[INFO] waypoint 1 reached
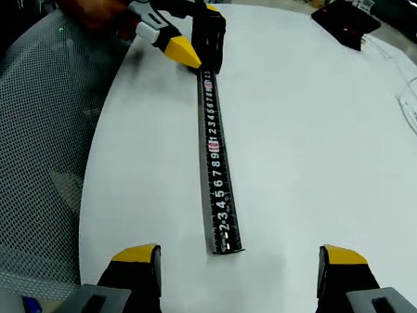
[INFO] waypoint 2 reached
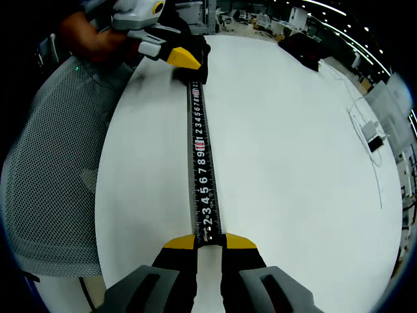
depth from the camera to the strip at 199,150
6 in
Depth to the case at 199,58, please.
7 in
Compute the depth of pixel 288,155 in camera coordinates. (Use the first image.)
8 in
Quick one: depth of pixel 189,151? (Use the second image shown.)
6 in
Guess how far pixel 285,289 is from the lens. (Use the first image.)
5 in
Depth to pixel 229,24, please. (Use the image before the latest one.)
15 in
